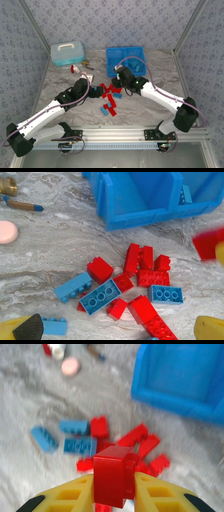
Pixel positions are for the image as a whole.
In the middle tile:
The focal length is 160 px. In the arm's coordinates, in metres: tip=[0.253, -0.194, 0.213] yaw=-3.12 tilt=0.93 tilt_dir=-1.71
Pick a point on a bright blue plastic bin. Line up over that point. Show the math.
Bright blue plastic bin: pixel (152, 212)
Spot straight below the gripper: (93, 336)
Gap right in the picture ≈ 0.106 m
Gap up in the picture ≈ 0.242 m
Picture right, in the arm's axes = (cos(yaw), sin(yaw)) = (cos(-3.12), sin(-3.12)) = (-1.000, -0.022)
Picture up, in the arm's axes = (-sin(yaw), cos(yaw)) = (0.022, -1.000)
Move = gap right × picture right + gap up × picture up = 0.106 × (-1.000, -0.022) + 0.242 × (0.022, -1.000) = (-0.101, -0.244) m
Target = tip + move = (0.253, -0.194) + (-0.101, -0.244) = (0.152, -0.438) m
Distance to move = √((-0.101)² + (-0.244)²) = 0.264 m
Lined up before the move (within 0.02 m)? 0.264 ≥ 0.02, so no
